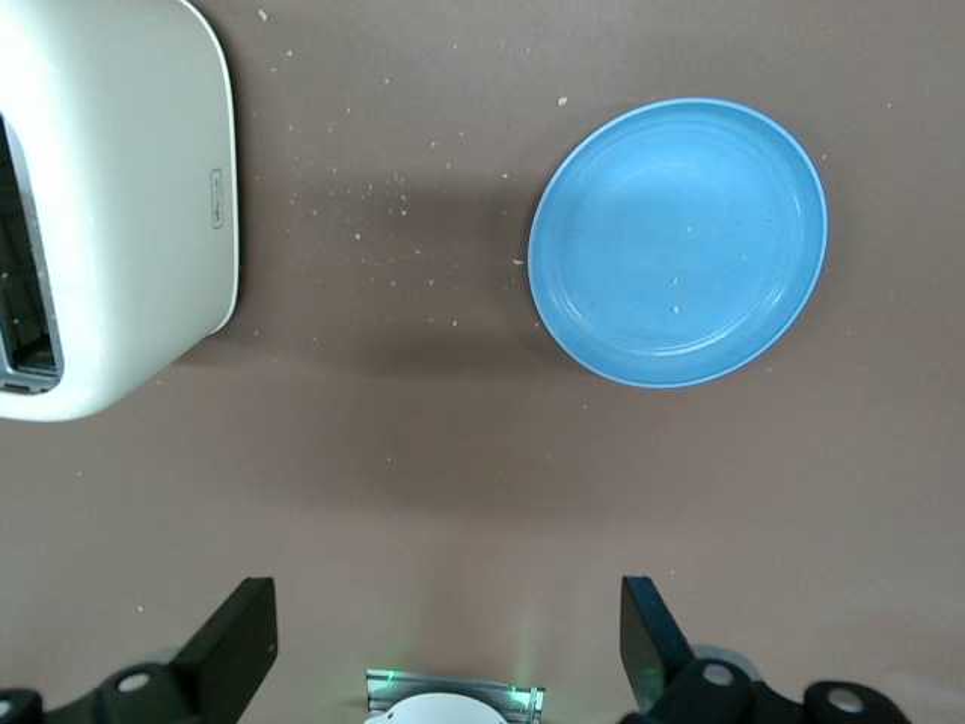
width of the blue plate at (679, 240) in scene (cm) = 19.7
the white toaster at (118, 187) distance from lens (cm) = 28.0
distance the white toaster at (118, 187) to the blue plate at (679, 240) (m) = 0.338
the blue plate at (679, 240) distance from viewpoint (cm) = 40.8
